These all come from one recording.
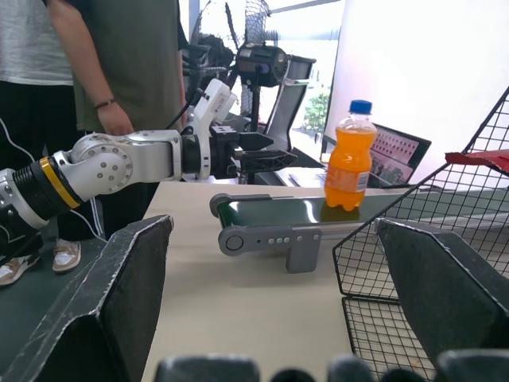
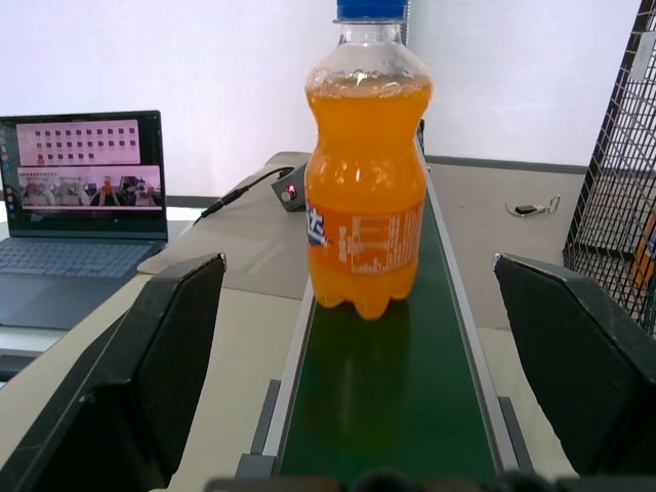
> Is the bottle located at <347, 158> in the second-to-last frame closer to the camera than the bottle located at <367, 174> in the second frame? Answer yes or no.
No.
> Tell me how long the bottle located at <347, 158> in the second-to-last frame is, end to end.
6.1 in.
